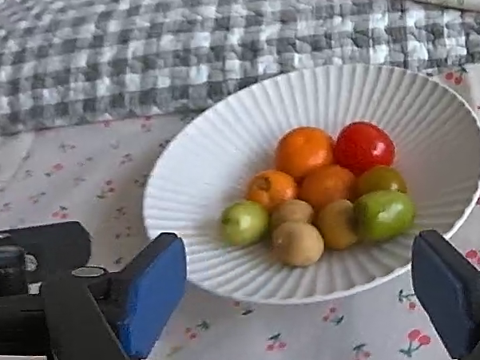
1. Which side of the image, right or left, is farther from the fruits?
Left
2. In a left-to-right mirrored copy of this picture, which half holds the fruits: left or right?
Left
